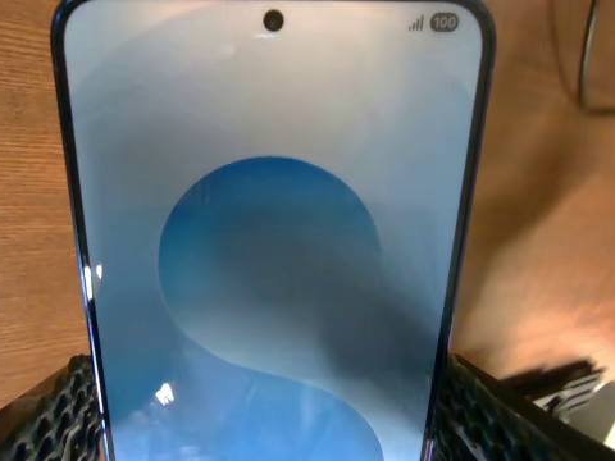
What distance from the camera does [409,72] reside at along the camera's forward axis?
0.253 ft

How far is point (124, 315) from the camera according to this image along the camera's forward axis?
0.280 feet

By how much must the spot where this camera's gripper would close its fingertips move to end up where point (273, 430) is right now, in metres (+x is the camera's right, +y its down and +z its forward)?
(0.001, 0.013, 0.003)

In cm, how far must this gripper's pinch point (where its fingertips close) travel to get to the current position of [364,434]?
2.7

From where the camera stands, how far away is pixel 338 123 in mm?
79

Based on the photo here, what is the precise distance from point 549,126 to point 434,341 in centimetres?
32.9

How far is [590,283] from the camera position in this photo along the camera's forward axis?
507 millimetres

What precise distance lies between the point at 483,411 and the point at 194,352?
0.058 meters

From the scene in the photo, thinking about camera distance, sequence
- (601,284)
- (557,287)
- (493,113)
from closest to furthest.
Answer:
(493,113) → (557,287) → (601,284)

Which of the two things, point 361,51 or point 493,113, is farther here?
point 493,113

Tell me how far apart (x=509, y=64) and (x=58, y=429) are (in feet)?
1.103

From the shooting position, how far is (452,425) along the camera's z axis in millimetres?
88

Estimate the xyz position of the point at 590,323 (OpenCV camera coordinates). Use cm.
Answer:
(35.5, 11.7, 55.2)

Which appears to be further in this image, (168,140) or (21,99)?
(21,99)

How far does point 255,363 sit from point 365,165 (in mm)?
49

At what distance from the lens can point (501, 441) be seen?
0.071 meters

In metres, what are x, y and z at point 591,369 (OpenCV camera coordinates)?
(0.398, 0.196, 0.616)

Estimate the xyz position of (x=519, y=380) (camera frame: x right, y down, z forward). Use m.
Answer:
(0.253, 0.181, 0.519)

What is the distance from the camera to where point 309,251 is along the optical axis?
8.6 centimetres

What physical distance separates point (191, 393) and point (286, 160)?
0.057 metres

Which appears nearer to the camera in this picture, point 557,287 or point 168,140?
point 168,140

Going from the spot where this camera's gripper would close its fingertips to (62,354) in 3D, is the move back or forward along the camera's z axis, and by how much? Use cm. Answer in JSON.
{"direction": "forward", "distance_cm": 12.9}

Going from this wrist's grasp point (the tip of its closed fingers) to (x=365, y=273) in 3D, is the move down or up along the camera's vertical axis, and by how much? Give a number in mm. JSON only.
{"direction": "up", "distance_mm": 25}

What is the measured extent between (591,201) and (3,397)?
0.513m

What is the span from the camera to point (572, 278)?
0.479 m

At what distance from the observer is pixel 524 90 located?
32.3 cm

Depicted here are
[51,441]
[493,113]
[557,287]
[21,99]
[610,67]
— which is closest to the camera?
[51,441]
